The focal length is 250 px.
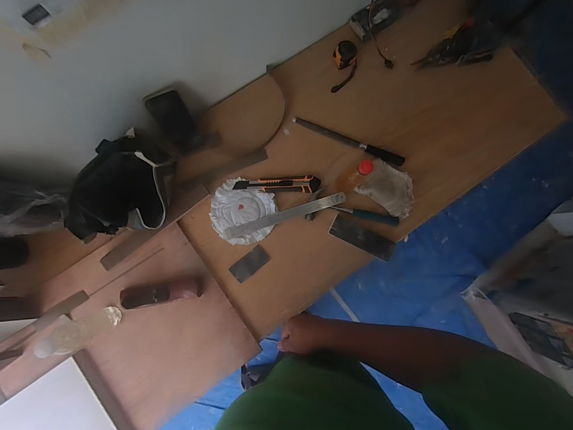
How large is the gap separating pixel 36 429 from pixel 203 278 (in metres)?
0.690

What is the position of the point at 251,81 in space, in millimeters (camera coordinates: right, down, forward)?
(-97, -374, 694)

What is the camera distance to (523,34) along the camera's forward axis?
51.72 inches

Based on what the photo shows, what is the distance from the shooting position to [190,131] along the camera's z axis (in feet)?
2.063

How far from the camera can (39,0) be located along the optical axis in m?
0.294

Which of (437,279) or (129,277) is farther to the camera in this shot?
(437,279)

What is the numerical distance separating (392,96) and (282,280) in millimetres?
600

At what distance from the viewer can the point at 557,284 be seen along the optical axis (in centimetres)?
112.9

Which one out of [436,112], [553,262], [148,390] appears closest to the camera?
[148,390]

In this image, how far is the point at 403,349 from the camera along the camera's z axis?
0.404m

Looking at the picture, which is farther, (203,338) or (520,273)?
(520,273)

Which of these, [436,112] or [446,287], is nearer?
[436,112]

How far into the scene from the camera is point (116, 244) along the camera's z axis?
0.628 meters

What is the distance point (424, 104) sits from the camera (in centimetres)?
69.8

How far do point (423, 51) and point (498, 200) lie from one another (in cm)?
106.1

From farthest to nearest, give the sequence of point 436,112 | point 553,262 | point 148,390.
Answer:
1. point 553,262
2. point 436,112
3. point 148,390

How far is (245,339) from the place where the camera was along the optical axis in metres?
0.627

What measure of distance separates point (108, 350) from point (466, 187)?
105.9cm

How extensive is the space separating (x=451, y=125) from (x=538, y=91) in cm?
25.2

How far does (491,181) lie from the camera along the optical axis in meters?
1.334

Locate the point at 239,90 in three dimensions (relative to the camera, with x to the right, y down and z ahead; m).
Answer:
(-0.131, -0.349, 0.695)

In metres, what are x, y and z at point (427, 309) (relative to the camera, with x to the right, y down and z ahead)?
(0.727, 0.490, 1.274)

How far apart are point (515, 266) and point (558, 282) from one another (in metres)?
0.158
